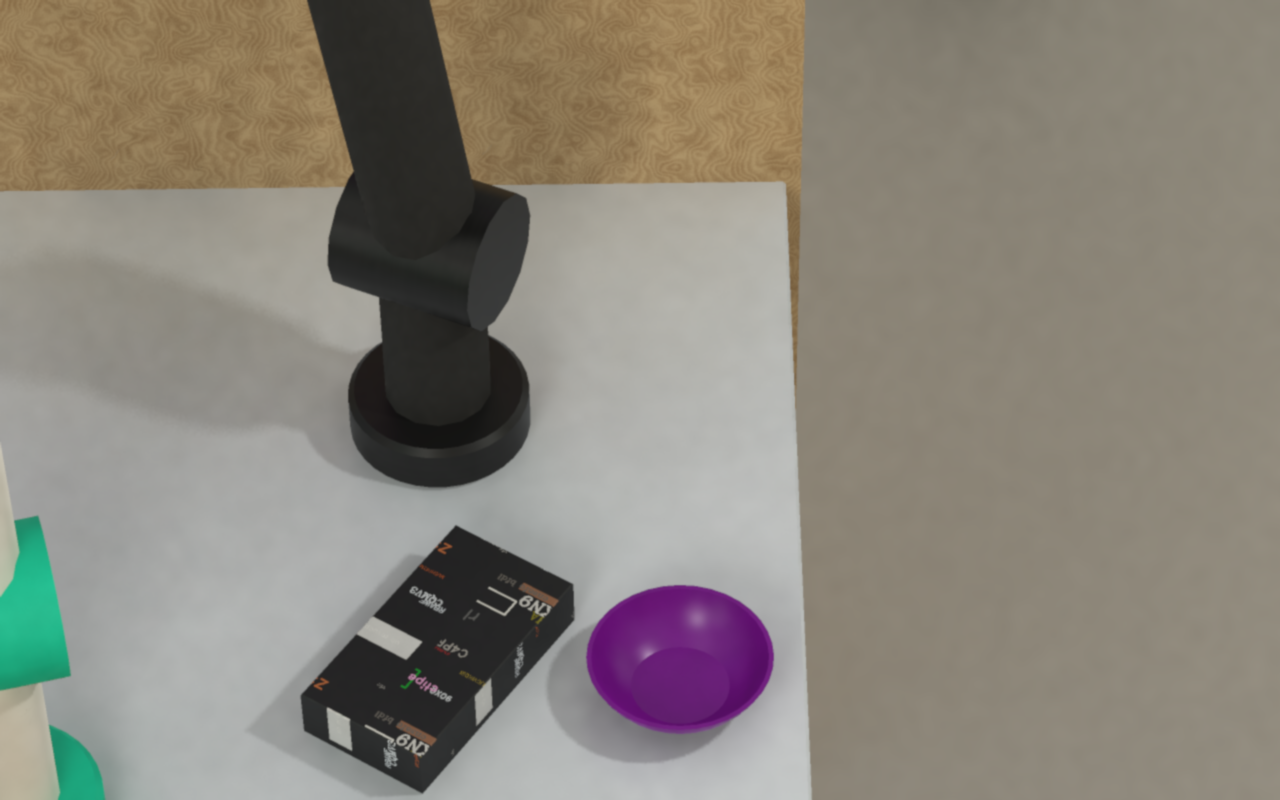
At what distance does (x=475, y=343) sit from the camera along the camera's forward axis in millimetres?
2756

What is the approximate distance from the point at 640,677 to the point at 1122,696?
36.33 inches

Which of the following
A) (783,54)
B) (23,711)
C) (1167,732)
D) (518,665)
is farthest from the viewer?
(1167,732)

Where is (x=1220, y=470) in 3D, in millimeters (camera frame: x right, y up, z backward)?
(473, -57, -3694)

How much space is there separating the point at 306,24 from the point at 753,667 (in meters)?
0.523

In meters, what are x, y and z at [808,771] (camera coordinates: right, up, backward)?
(0.099, -0.217, -2.651)

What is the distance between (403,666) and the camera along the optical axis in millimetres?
2662

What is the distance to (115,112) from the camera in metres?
2.934

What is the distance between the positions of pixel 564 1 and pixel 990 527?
0.925 m

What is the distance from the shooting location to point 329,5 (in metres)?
2.469

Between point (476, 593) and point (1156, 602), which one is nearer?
point (476, 593)

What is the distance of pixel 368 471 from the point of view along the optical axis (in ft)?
9.231

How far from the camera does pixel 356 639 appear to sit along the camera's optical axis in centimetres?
267.6

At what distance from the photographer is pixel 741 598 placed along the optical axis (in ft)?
8.991

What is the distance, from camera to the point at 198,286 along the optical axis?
2924 millimetres

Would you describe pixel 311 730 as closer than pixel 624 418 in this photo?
Yes

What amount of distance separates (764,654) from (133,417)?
44.9 cm
